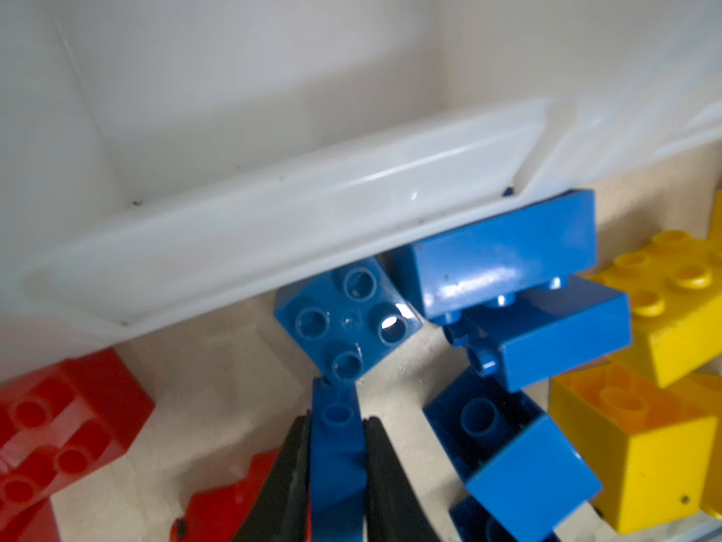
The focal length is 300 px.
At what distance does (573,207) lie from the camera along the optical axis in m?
0.079

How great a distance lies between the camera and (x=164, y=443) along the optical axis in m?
0.106

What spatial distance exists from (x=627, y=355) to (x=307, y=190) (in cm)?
11.3

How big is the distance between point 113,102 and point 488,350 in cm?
12.1

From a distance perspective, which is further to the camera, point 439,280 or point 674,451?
point 674,451

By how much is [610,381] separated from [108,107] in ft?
0.614

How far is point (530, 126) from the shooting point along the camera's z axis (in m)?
0.059

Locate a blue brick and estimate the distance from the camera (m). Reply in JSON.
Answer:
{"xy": [337, 473], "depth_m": 0.079}

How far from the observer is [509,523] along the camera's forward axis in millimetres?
101

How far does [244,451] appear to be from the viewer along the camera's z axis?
0.370 feet

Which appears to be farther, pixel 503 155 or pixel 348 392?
pixel 348 392

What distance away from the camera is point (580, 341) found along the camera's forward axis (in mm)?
89

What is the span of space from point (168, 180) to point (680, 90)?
0.112 metres

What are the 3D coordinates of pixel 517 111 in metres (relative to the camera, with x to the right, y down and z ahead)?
(0.029, -0.028, 0.059)

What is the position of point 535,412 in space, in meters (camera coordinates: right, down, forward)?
(0.053, 0.040, 0.097)

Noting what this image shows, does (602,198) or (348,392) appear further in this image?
(602,198)

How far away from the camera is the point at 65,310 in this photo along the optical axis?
46mm

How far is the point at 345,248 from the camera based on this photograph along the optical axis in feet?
0.208
